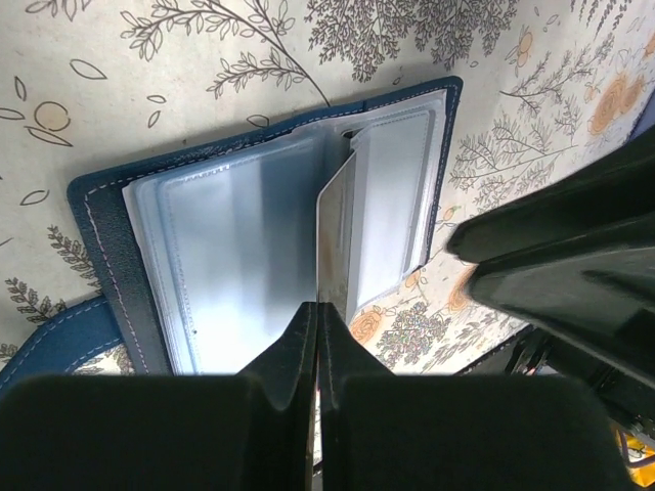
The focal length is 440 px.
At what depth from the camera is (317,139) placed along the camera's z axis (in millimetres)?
155

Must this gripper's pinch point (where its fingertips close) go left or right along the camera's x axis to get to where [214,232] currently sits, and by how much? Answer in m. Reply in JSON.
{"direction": "left", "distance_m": 0.035}

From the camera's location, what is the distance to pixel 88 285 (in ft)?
0.433

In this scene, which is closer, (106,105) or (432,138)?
(106,105)

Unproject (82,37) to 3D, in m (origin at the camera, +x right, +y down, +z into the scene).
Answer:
(-0.057, -0.049, 0.102)

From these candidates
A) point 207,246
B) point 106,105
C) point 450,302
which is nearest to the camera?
point 106,105

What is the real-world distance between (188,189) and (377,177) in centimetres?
8.4

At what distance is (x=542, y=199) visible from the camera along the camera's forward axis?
0.154 m

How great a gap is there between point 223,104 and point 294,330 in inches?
2.80

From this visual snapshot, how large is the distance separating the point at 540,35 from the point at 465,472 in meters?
0.249

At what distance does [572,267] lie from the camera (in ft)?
0.438

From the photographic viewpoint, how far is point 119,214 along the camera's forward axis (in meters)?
0.124

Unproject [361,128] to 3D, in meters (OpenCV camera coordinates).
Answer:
(0.013, -0.044, 0.167)

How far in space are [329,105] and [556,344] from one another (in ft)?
1.579

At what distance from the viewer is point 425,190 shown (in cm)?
21.5

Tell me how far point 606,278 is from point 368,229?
9.4 centimetres

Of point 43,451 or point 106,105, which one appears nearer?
point 43,451

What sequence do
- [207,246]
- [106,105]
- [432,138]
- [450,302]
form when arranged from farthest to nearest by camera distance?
[450,302]
[432,138]
[207,246]
[106,105]

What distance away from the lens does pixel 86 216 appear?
120 millimetres

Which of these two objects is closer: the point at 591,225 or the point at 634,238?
the point at 634,238

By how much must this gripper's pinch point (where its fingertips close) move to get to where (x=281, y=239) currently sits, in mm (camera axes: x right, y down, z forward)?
(-15, -22, 17)

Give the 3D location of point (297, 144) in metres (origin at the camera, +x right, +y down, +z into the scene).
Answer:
(-0.010, -0.034, 0.150)

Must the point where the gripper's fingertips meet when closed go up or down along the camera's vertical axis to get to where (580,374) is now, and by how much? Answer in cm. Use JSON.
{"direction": "down", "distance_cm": 12.6}

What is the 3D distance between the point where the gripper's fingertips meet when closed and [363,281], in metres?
0.067

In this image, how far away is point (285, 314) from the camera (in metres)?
0.187

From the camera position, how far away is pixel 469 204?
0.850ft

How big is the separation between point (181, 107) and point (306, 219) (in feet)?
0.207
